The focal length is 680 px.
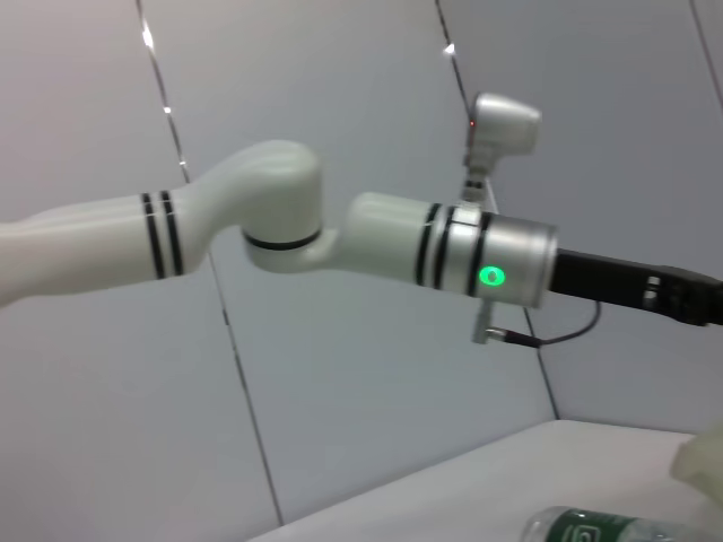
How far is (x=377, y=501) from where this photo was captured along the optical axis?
818 mm

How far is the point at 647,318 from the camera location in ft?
2.436

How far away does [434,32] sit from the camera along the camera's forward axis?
967mm

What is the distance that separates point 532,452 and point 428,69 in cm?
53.1

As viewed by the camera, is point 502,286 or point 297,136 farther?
point 297,136

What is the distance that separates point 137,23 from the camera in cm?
85.5

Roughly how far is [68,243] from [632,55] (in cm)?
54.0

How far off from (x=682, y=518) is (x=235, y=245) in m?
0.573

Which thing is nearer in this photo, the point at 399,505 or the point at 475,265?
the point at 475,265

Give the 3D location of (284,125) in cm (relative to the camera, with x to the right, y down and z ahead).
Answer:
(-11.1, -19.3, 89.7)

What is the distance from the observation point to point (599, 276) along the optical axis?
1.499 feet

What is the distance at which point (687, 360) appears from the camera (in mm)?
704

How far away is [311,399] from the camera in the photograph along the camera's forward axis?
2.874ft

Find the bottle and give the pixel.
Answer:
[610, 526]

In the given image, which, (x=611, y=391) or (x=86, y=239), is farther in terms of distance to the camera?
(x=611, y=391)

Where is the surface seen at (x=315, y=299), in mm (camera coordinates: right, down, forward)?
(-69, 35, 889)

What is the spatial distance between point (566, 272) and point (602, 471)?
0.333 metres

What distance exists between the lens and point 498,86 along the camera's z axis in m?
0.886
